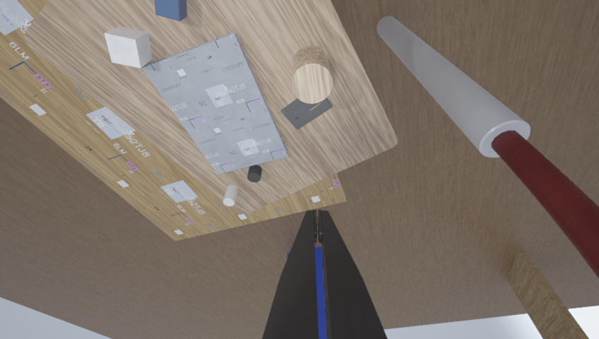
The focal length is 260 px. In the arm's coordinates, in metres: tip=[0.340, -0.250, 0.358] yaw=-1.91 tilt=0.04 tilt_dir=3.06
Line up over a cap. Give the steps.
Cap: at (254, 174)
Spot straight below the gripper: (306, 41)
Gap right in the image ~ -0.106 m
Gap up in the image ~ -0.261 m
Image right, in the arm's axes = (cos(yaw), sin(yaw)) = (cos(-1.91), sin(-1.91)) = (-0.333, -0.943)
Image up, in the arm's axes = (-sin(yaw), cos(yaw)) = (0.943, -0.333)
Move = gap right * image right + gap up * image up = -0.106 * (-0.333, -0.943) + (-0.261) * (0.943, -0.333) = (-0.211, 0.187) m
Goal = tip + move = (0.340, -0.250) + (-0.211, 0.187) = (0.129, -0.063) m
Distance to move = sqrt((-0.211)**2 + 0.187**2) = 0.282 m
Lined up to begin with (within 0.02 m)? 0.282 >= 0.02, so no
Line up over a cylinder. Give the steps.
Cylinder: at (311, 75)
Spot straight below the gripper: (306, 41)
Gap right in the image ~ 0.006 m
Gap up in the image ~ -0.022 m
Image right, in the arm's axes = (cos(yaw), sin(yaw)) = (cos(-1.91), sin(-1.91)) = (-0.333, -0.943)
Image up, in the arm's axes = (-sin(yaw), cos(yaw)) = (0.943, -0.333)
Move = gap right * image right + gap up * image up = 0.006 * (-0.333, -0.943) + (-0.022) * (0.943, -0.333) = (-0.023, 0.002) m
Goal = tip + move = (0.340, -0.250) + (-0.023, 0.002) = (0.317, -0.248) m
Distance to move = sqrt((-0.023)**2 + 0.002**2) = 0.023 m
Lined up to begin with (within 0.02 m)? 0.023 >= 0.02, so no
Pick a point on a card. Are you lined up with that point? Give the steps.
Card: at (304, 111)
Spot straight below the gripper: (306, 41)
Gap right in the image ~ 0.000 m
Gap up in the image ~ -0.124 m
Image right, in the arm's axes = (cos(yaw), sin(yaw)) = (cos(-1.91), sin(-1.91)) = (-0.333, -0.943)
Image up, in the arm's axes = (-sin(yaw), cos(yaw)) = (0.943, -0.333)
Move = gap right * image right + gap up * image up = 0.000 * (-0.333, -0.943) + (-0.124) * (0.943, -0.333) = (-0.117, 0.041) m
Goal = tip + move = (0.340, -0.250) + (-0.117, 0.041) = (0.223, -0.209) m
Distance to move = sqrt((-0.117)**2 + 0.041**2) = 0.124 m
Lined up (within 0.02 m)? 0.124 >= 0.02, so no
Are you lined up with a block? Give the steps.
Block: at (171, 9)
Spot straight below the gripper: (306, 41)
Gap right in the image ~ -0.187 m
Gap up in the image ~ 0.046 m
Image right, in the arm's axes = (cos(yaw), sin(yaw)) = (cos(-1.91), sin(-1.91)) = (-0.333, -0.943)
Image up, in the arm's axes = (-sin(yaw), cos(yaw)) = (0.943, -0.333)
Move = gap right * image right + gap up * image up = -0.187 * (-0.333, -0.943) + 0.046 * (0.943, -0.333) = (0.106, 0.161) m
Goal = tip + move = (0.340, -0.250) + (0.106, 0.161) = (0.446, -0.089) m
Distance to move = sqrt(0.106**2 + 0.161**2) = 0.193 m
Lined up (within 0.02 m)? 0.193 >= 0.02, so no
